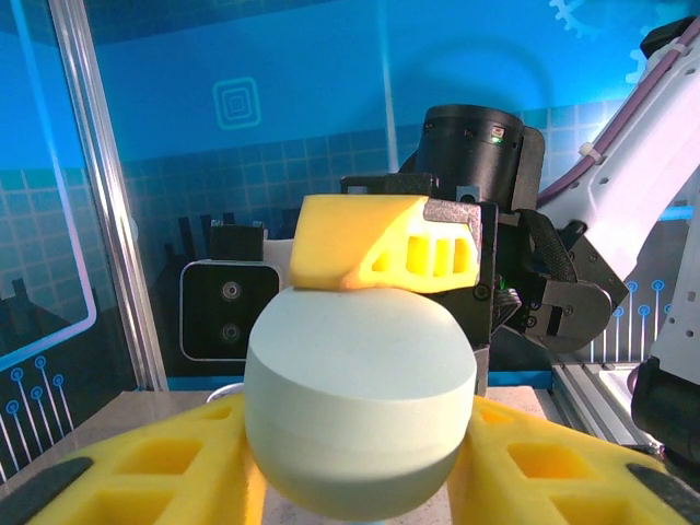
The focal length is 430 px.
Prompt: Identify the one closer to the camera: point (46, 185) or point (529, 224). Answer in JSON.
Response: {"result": "point (529, 224)"}

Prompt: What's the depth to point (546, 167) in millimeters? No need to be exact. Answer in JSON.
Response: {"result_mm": 639}

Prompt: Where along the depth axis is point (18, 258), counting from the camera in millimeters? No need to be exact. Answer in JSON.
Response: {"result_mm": 596}

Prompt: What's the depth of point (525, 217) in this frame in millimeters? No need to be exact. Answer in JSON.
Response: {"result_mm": 242}

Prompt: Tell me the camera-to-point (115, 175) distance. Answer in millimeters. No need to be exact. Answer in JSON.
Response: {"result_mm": 736}

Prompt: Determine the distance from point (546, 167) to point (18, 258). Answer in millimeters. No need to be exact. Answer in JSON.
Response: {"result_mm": 779}

